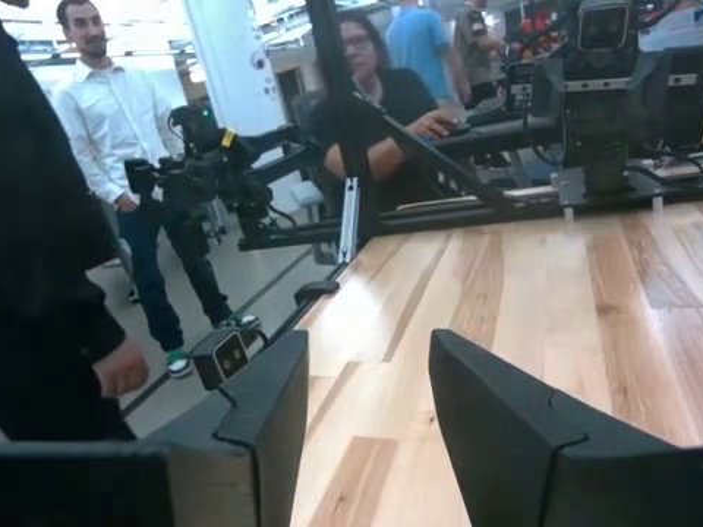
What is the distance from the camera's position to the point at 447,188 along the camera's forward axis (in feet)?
2.60

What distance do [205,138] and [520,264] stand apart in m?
0.55

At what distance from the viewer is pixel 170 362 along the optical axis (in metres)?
2.46

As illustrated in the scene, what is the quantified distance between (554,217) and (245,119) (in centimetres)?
331.2

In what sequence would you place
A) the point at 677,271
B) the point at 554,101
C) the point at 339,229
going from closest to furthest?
the point at 677,271, the point at 554,101, the point at 339,229

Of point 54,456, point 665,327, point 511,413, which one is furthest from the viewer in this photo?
point 665,327

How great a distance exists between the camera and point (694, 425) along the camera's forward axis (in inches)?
12.17

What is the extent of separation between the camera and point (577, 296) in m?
0.49

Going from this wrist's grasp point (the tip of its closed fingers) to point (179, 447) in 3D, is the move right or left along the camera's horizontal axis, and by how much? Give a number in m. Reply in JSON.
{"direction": "left", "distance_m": 0.018}

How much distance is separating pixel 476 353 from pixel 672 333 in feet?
1.28

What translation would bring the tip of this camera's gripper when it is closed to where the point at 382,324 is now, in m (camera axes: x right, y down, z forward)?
(0.029, 0.047, 0.413)

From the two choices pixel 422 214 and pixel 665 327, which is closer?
pixel 665 327

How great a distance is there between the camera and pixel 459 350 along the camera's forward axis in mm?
93

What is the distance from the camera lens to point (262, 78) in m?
3.61

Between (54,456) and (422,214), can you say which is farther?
(422,214)

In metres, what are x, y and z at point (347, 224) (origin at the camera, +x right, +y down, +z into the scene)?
(-0.007, -0.062, 0.766)

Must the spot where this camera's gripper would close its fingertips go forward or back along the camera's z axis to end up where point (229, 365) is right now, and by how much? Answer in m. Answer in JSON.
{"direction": "forward", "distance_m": 0.349}

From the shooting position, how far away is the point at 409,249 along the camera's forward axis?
719mm

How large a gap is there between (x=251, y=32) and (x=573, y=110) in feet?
11.51

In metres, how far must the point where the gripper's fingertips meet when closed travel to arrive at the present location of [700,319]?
0.41

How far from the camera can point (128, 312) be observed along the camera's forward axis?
328.6 centimetres

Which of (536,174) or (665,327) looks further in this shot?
(536,174)

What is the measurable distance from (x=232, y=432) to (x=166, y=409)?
7.503ft

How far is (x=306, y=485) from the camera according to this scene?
333 mm

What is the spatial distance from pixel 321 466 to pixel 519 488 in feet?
1.00

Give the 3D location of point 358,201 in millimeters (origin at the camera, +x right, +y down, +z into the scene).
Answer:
(10, -102, 788)

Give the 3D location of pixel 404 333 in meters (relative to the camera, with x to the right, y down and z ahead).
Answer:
(0.054, 0.072, 0.495)
